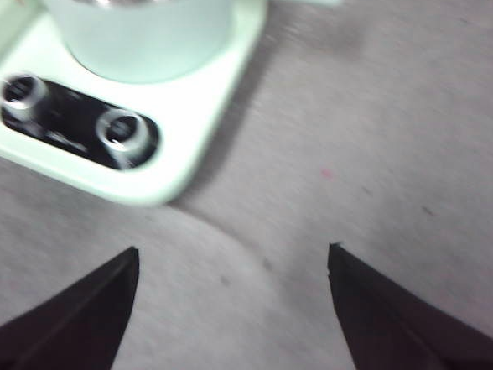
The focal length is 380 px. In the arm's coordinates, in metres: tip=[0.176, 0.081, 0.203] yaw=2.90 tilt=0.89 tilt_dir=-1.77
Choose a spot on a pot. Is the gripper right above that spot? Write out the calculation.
Pot: at (150, 33)
Going straight down, the gripper lands at: (242, 329)
Error right in the image ≈ -0.061 m
Error up in the image ≈ 0.175 m
Image right, in the arm's axes = (cos(yaw), sin(yaw)) = (cos(2.90), sin(2.90)) = (-0.971, 0.239)
Image up, in the arm's axes = (-sin(yaw), cos(yaw)) = (-0.239, -0.971)
Move = error right · image right + error up · image up = -0.061 · (-0.971, 0.239) + 0.175 · (-0.239, -0.971) = (0.017, -0.185) m
Target = tip + move = (0.176, 0.081) + (0.017, -0.185) = (0.193, -0.104) m
Distance to move = √(0.017² + (-0.185)²) = 0.186 m
Lined up (within 0.02 m)? 0.186 ≥ 0.02, so no
